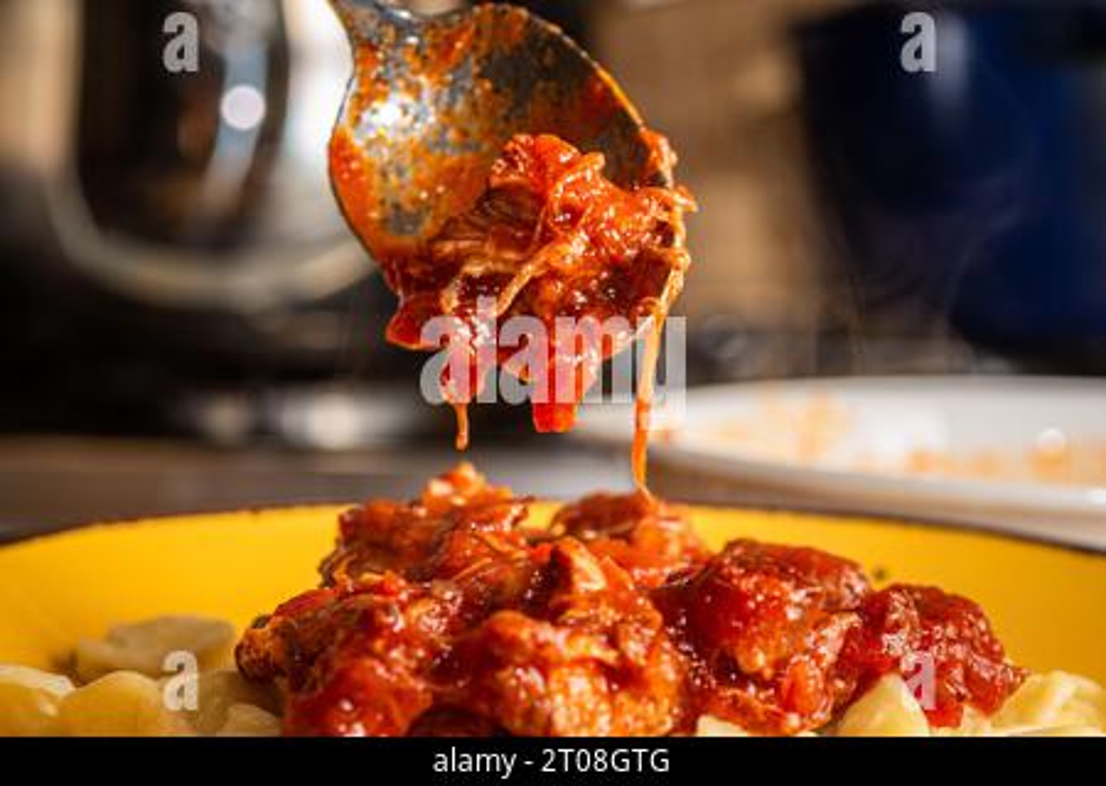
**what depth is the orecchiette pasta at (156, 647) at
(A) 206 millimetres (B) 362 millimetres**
B

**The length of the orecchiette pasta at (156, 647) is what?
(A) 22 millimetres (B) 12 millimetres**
A

